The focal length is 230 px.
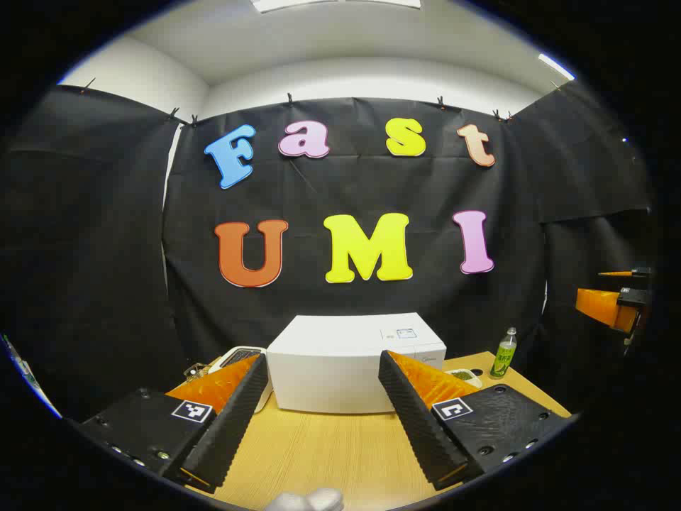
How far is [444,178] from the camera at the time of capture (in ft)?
2.760

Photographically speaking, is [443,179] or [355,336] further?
[443,179]

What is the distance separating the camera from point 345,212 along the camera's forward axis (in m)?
0.858

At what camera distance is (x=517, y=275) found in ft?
2.456

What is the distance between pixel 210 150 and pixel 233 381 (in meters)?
1.081

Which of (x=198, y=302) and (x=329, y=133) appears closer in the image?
(x=198, y=302)

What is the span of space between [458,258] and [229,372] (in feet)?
2.932

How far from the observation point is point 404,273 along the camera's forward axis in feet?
2.794

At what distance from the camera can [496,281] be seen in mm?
782

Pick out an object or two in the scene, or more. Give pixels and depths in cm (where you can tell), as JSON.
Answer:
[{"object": "white microwave", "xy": [335, 362], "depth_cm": 41.0}, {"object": "green bottle", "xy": [504, 353], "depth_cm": 47.2}, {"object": "wooden table", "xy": [329, 447]}]

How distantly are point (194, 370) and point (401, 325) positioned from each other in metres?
0.601

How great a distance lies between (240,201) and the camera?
2.712 ft

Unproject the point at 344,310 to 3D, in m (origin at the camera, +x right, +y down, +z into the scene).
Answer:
(0.016, 0.238, 0.841)

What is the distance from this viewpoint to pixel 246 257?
817mm

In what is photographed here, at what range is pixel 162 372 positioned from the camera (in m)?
0.623

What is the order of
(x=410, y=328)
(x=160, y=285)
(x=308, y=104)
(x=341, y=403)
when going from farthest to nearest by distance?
(x=308, y=104), (x=160, y=285), (x=410, y=328), (x=341, y=403)

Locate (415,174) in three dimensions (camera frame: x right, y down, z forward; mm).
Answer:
(317, -382, 861)

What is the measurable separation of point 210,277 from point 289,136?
0.749 m
